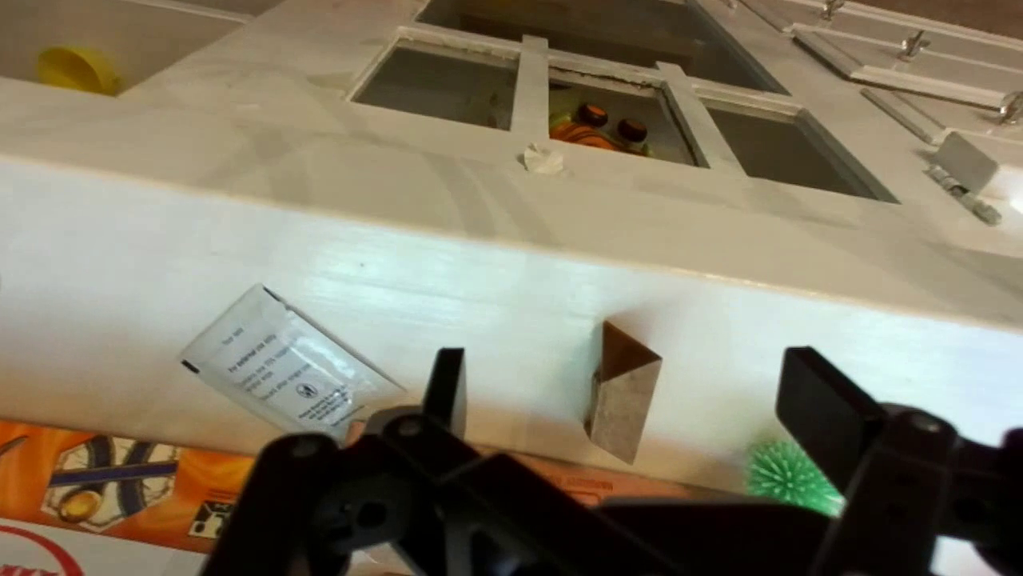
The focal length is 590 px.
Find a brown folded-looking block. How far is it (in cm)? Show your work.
Pixel: (630, 362)
Opposite edges: (593, 387), (651, 398)
Size in pixels = √((651 - 593)² + (398 - 387)²) = 59 px
True size ≈ 2.3 cm
Distance from the camera = focal length · true size / size in pixels = 590 · 2.3 / 59 = 23.0 cm
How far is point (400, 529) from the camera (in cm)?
11.6
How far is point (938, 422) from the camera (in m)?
0.115
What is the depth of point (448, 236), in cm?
20.8
